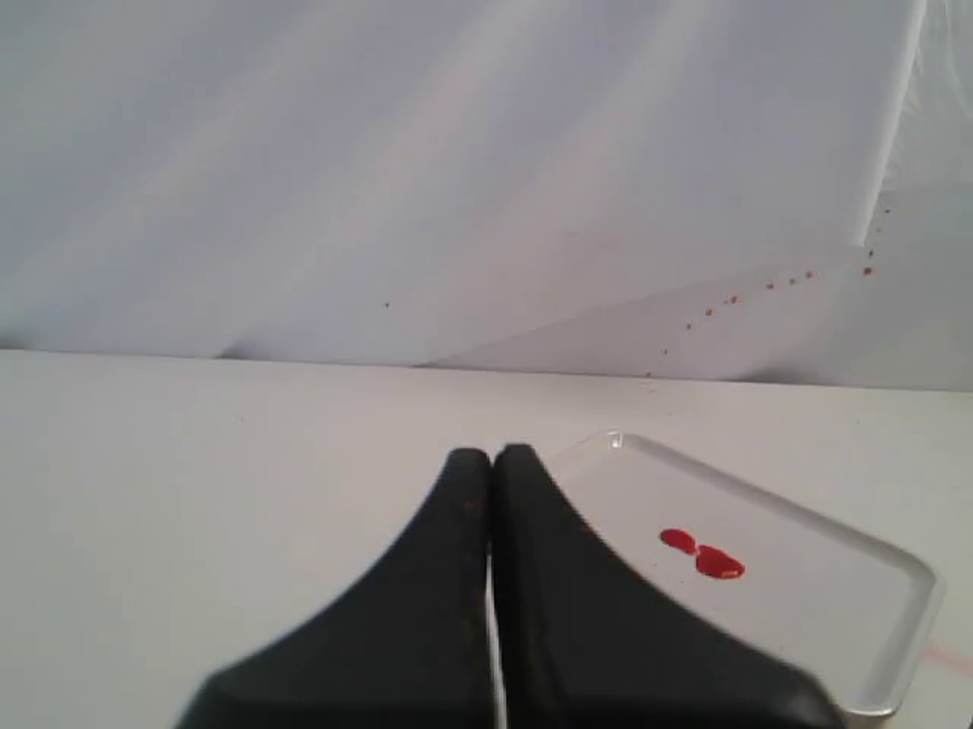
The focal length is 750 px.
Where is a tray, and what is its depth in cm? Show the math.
Location: (829, 599)
Endpoints: (586, 439), (917, 659)
Apparent span = √((917 - 586)² + (659 - 439)²) = 397 px
Real span ≈ 26.5 cm
Distance from the camera = focal length × real span / apparent span = 750 × 26.5 / 397 = 50.1 cm
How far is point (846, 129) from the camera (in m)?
0.677
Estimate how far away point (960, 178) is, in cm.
72.7
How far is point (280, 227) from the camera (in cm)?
63.5
